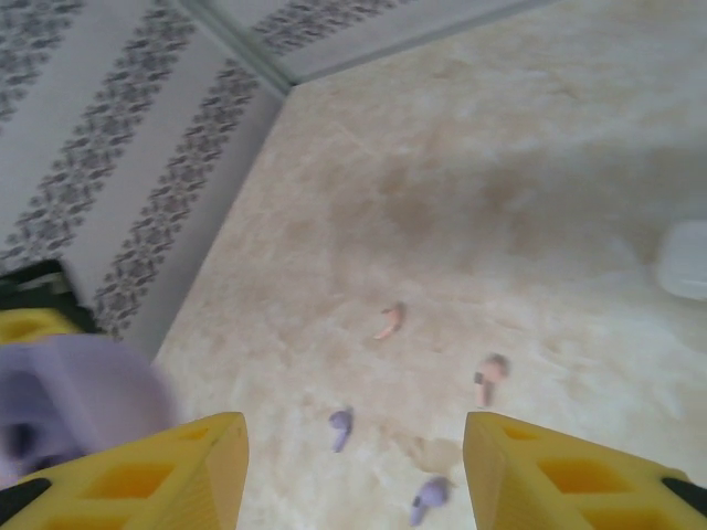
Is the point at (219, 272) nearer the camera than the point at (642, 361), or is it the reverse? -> The point at (642, 361) is closest.
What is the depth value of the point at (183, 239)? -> Close to 74.8cm.
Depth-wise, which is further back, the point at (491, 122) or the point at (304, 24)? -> The point at (304, 24) is the farther one.
